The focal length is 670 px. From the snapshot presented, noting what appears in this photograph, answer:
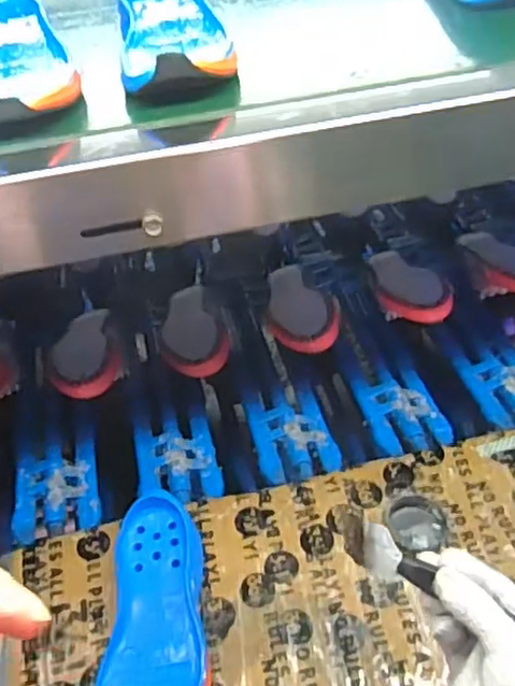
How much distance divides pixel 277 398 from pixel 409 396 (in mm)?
164

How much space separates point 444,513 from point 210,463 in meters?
0.272

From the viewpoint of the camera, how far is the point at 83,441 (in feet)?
2.733

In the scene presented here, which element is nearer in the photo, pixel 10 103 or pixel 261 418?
pixel 10 103

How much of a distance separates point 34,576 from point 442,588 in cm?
40.7

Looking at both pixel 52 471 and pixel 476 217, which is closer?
pixel 52 471

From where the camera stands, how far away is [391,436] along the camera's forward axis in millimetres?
791

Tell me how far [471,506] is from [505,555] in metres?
0.059

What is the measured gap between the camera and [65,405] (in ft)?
2.874

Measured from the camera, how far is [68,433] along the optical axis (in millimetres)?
841

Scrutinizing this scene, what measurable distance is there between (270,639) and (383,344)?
1.406 feet

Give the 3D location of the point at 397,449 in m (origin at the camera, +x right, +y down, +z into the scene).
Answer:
(0.164, 0.126, 0.775)

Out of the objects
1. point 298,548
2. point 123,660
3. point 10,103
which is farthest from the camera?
point 298,548

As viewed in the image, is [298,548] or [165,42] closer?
[165,42]

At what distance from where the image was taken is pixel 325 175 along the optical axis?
41.21 inches

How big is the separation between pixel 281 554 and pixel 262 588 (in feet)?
0.127

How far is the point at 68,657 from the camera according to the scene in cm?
60.6

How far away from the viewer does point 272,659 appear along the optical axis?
23.22 inches

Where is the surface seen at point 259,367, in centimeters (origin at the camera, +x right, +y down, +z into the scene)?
(0.5, 3.5, 92.8)

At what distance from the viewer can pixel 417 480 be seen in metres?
0.708

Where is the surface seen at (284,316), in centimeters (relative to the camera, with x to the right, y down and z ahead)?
(3.3, -2.9, 79.1)

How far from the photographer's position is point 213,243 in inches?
43.09

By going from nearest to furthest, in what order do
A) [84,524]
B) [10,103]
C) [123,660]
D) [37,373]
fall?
1. [10,103]
2. [123,660]
3. [84,524]
4. [37,373]
